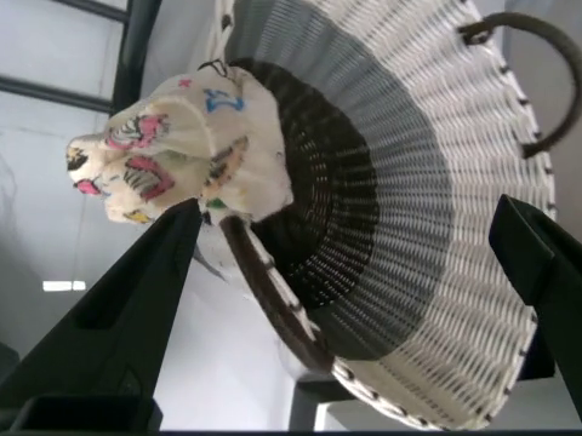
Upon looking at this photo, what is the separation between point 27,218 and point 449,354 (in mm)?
603

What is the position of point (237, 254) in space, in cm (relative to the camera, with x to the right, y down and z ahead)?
(-3.0, 2.1, 22.4)

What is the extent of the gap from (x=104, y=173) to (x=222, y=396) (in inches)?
24.08

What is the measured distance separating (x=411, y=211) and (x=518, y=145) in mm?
202

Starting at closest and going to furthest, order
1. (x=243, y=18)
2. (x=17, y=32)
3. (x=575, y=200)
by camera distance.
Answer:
1. (x=243, y=18)
2. (x=17, y=32)
3. (x=575, y=200)

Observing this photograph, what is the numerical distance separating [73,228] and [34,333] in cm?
16.5

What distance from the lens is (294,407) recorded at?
0.774 meters

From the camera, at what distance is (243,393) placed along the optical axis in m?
0.737

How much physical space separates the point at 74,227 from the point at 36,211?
0.171 feet

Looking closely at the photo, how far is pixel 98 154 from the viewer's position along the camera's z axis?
0.696 ft

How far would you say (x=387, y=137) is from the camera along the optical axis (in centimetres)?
55.7

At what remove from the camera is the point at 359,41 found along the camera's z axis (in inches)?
17.38

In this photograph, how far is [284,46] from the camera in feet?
1.664

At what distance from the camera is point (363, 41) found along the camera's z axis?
17.24 inches

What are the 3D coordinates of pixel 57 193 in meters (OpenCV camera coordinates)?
(-0.341, -0.036, 0.597)

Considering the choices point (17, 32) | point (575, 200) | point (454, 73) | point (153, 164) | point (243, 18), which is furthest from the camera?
point (575, 200)

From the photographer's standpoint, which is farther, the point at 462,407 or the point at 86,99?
the point at 86,99

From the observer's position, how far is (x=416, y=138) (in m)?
0.507

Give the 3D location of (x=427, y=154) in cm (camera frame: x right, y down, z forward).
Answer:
(18.0, -8.4, 50.6)

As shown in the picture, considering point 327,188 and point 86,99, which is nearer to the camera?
point 86,99

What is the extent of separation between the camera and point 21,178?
0.577 meters

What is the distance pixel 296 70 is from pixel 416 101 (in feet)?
0.594

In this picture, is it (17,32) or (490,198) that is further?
(17,32)
